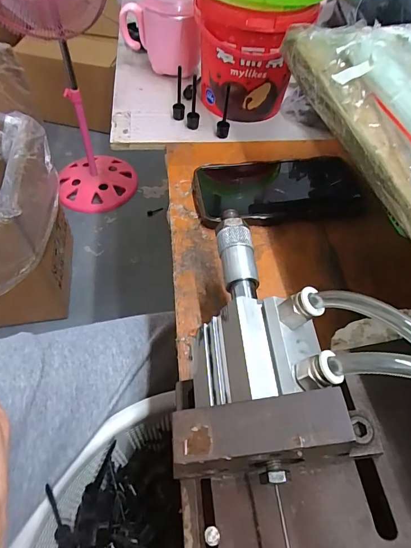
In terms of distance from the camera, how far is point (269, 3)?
0.32 meters

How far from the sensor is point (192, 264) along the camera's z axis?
0.31 m

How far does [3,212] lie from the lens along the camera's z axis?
2.178ft

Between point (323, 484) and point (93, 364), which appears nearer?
point (323, 484)

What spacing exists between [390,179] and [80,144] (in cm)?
158.6

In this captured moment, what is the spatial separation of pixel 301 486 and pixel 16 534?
0.975 feet

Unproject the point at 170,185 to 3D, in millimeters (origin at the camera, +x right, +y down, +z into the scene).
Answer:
(-37, -93, 367)

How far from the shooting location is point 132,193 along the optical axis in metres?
1.35

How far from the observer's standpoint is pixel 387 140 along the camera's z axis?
0.20m

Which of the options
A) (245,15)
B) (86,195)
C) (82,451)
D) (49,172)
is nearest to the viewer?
(245,15)

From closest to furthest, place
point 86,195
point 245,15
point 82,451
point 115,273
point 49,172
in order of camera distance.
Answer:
point 245,15
point 82,451
point 49,172
point 115,273
point 86,195

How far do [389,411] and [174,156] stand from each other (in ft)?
1.03

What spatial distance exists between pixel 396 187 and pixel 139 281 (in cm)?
103.0

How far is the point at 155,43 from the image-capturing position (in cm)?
50.5

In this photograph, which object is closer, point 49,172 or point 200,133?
point 200,133

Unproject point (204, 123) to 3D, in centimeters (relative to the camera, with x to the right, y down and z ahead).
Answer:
(-0.2, -18.7, 42.9)

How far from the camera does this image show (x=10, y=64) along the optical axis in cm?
105.2

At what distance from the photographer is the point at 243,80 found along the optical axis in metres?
0.39

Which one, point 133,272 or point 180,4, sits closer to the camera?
point 180,4

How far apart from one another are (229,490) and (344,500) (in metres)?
0.06

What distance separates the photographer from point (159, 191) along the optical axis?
1.35 m

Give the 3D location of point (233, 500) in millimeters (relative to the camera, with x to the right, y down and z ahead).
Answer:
(14, 117, 200)

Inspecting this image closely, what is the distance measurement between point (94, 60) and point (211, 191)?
1.10 m
